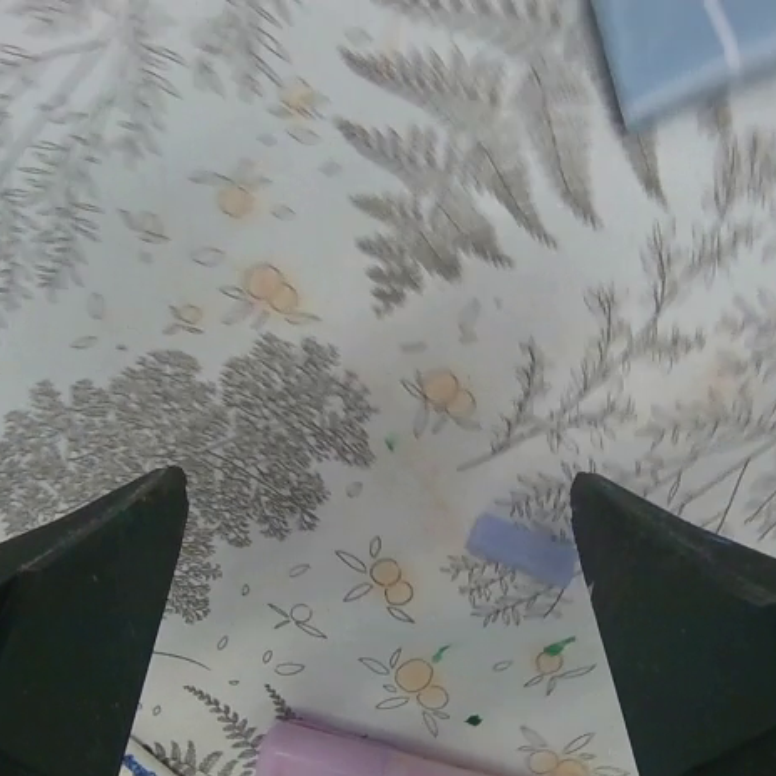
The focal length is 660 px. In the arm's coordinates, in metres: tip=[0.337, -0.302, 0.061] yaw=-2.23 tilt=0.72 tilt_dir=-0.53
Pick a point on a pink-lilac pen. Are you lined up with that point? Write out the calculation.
Pink-lilac pen: at (308, 765)
Where the gripper would land if lowered straight down: (395, 447)
Gap right in the image ≈ -0.024 m
Gap up in the image ≈ -0.096 m
Image right, in the arm's axes = (cos(yaw), sin(yaw)) = (cos(-2.23), sin(-2.23)) = (-0.612, -0.790)
Image up, in the arm's axes = (-sin(yaw), cos(yaw)) = (0.790, -0.612)
Move = gap right * image right + gap up * image up = -0.024 * (-0.612, -0.790) + (-0.096) * (0.790, -0.612) = (-0.061, 0.078) m
New position = tip + move = (0.337, -0.302) + (-0.061, 0.078) = (0.276, -0.224) m
Distance to move = sqrt((-0.061)^2 + 0.078^2) = 0.099 m
Lined up (within 0.02 m)? 0.099 >= 0.02, so no
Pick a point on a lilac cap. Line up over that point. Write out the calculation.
Lilac cap: at (536, 552)
Where the gripper would land if lowered straight down: (395, 447)
Gap right in the image ≈ 0.041 m
Gap up in the image ≈ -0.030 m
Image right, in the arm's axes = (cos(yaw), sin(yaw)) = (cos(-2.23), sin(-2.23)) = (-0.612, -0.790)
Image up, in the arm's axes = (-sin(yaw), cos(yaw)) = (0.790, -0.612)
Move = gap right * image right + gap up * image up = 0.041 * (-0.612, -0.790) + (-0.030) * (0.790, -0.612) = (-0.049, -0.014) m
New position = tip + move = (0.337, -0.302) + (-0.049, -0.014) = (0.288, -0.316) m
Distance to move = sqrt((-0.049)^2 + (-0.014)^2) = 0.051 m
Lined up already (within 0.02 m)? 0.051 >= 0.02, so no
